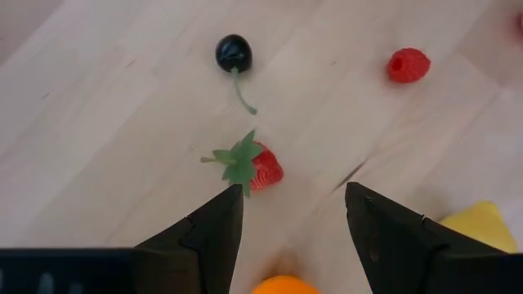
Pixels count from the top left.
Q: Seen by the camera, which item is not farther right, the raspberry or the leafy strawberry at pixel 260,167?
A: the leafy strawberry
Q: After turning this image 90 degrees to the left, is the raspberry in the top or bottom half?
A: top
